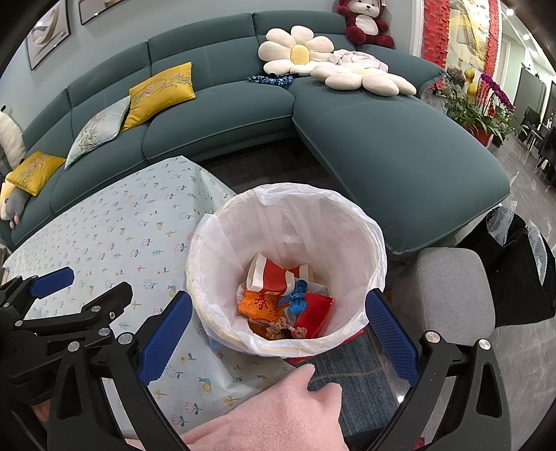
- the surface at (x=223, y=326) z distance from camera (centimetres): 21
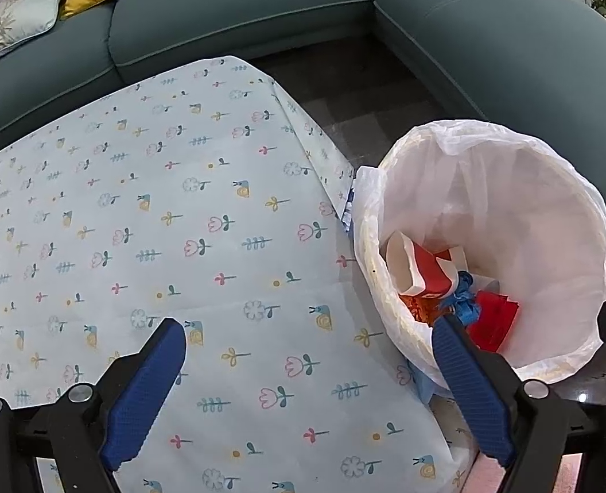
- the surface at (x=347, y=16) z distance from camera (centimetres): 78
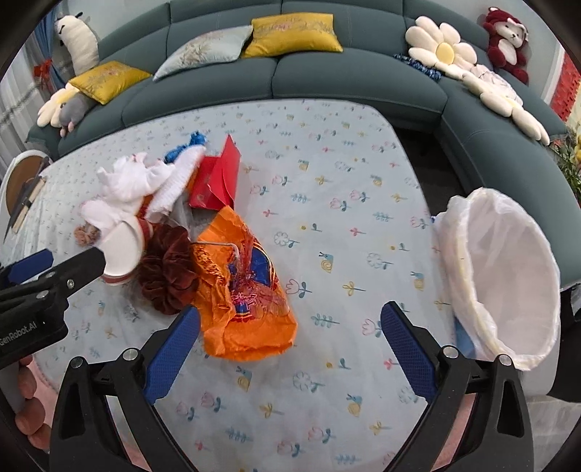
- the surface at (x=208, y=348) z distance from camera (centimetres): 15
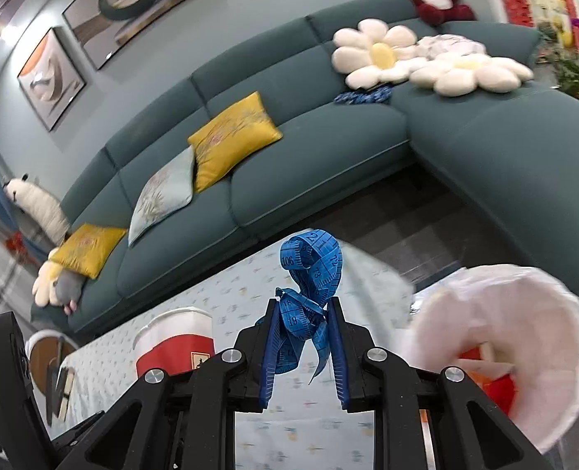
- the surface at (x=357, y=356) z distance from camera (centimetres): 7
